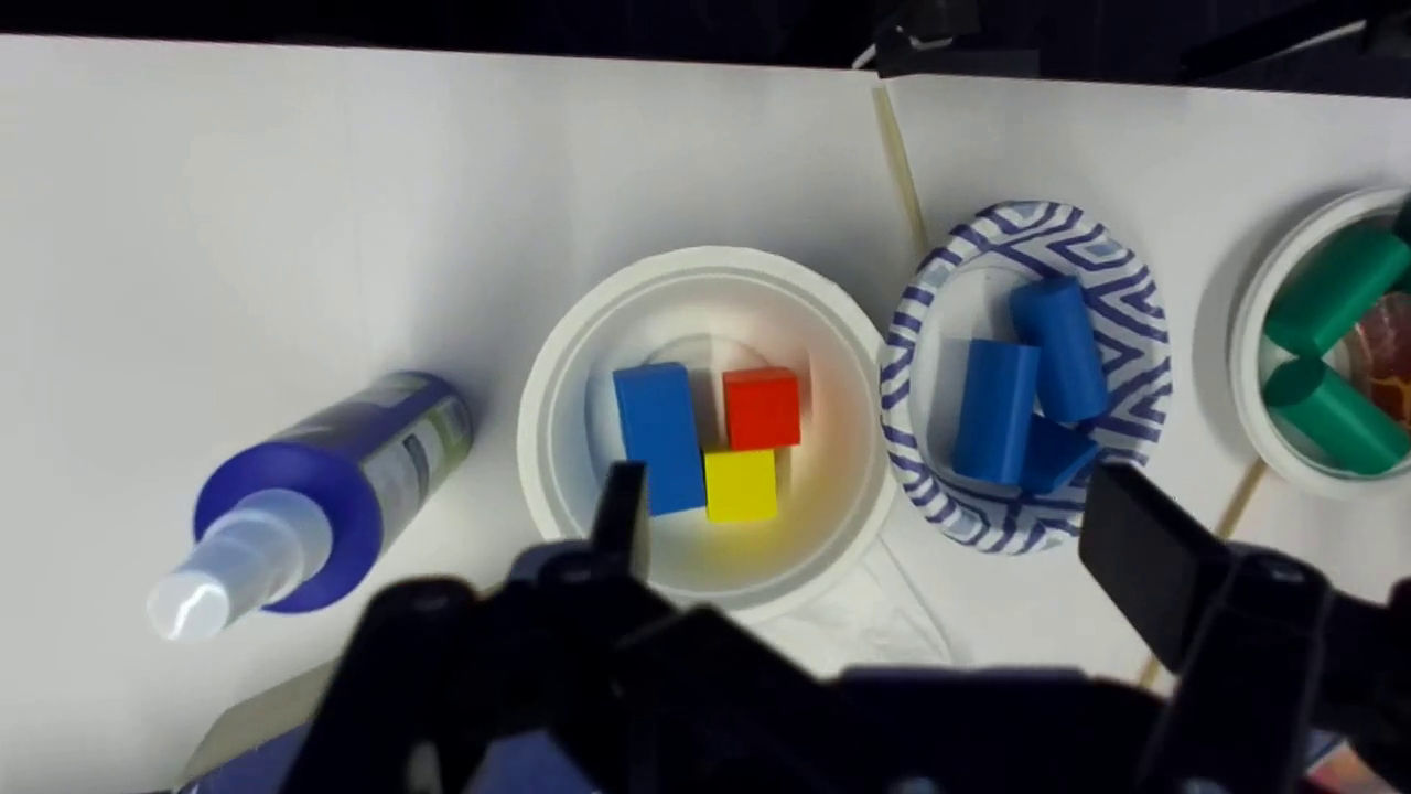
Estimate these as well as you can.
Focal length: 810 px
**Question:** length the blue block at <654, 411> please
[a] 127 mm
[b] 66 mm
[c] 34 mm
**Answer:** [b] 66 mm

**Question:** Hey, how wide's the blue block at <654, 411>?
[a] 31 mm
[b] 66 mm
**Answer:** [a] 31 mm

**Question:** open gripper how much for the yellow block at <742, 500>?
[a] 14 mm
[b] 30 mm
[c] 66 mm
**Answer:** [b] 30 mm

